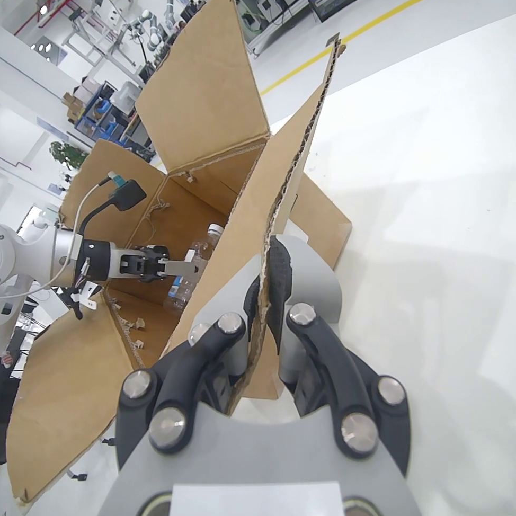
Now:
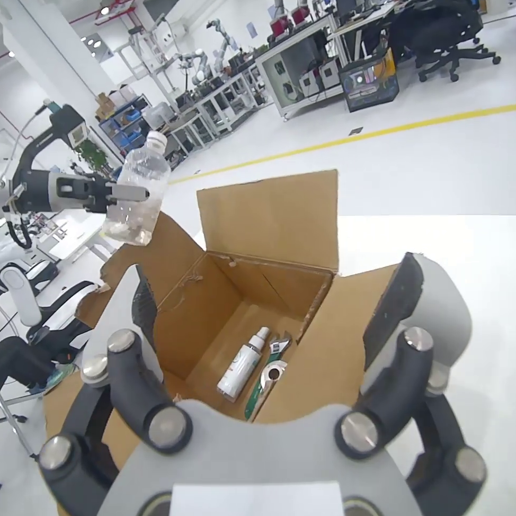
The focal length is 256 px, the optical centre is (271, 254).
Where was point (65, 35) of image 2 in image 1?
[15, 49]
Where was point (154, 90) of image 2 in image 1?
[115, 72]
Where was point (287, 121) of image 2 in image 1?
[258, 57]
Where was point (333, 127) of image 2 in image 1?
[307, 44]
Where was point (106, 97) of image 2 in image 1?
[72, 96]
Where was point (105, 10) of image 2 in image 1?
[43, 9]
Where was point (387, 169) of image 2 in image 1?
[375, 66]
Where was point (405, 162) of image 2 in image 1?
[393, 52]
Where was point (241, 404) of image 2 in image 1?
hidden
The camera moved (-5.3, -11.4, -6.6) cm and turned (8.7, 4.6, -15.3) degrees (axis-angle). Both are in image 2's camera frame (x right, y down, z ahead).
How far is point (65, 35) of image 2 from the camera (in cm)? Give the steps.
Same point in image 1: (15, 49)
Lens distortion: too large to triangulate
Estimated depth ~ 420.7 cm
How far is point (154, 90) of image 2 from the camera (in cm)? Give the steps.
Same point in image 1: (115, 72)
Lens distortion: too large to triangulate
Estimated depth ~ 522.8 cm
